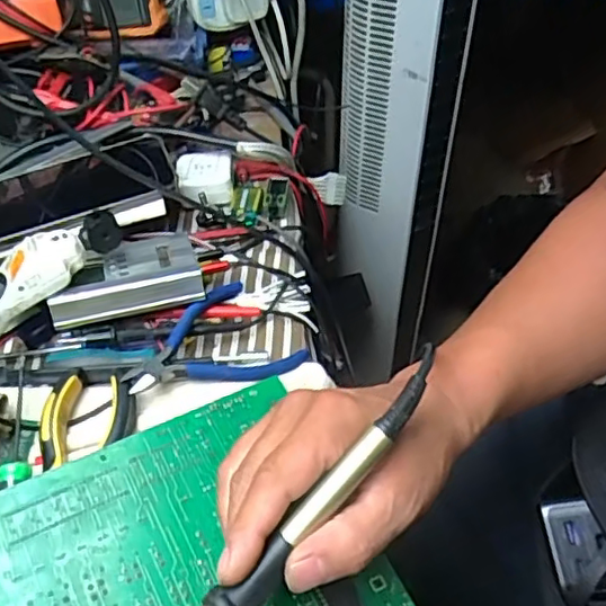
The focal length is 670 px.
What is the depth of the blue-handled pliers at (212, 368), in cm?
44.3
